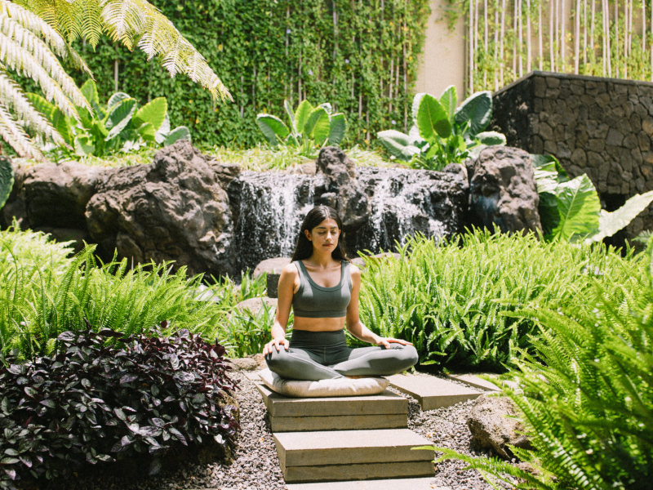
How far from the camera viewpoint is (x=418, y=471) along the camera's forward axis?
2.30 metres

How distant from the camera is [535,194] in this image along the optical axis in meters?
6.52

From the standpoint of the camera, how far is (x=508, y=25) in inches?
449

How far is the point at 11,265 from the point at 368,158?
6.64m

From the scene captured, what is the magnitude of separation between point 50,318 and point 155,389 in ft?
2.30

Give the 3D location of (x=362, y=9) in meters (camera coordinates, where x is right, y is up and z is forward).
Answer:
(0.80, 5.34, 10.89)

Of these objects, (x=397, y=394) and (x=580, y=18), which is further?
(x=580, y=18)

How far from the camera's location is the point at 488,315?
3395 mm

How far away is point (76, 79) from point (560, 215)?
889 centimetres

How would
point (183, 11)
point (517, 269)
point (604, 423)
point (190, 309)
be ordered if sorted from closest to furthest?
point (604, 423)
point (190, 309)
point (517, 269)
point (183, 11)

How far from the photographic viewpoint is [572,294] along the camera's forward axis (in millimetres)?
3658

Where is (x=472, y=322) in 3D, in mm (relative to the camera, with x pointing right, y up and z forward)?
(1035, -554, 3412)

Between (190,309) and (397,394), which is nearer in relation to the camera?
(397,394)

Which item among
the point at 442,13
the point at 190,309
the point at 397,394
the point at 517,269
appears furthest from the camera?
the point at 442,13

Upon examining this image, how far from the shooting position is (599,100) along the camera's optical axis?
27.9 ft

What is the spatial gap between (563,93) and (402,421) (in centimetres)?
785

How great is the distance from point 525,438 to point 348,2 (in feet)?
34.6

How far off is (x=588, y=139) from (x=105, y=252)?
8093 millimetres

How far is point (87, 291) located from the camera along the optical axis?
2514mm

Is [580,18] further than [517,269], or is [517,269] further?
[580,18]

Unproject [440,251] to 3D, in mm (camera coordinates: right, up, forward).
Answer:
(1024, -55, 4320)

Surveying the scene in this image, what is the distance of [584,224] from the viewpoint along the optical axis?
6820 mm

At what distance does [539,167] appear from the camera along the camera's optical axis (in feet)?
25.8
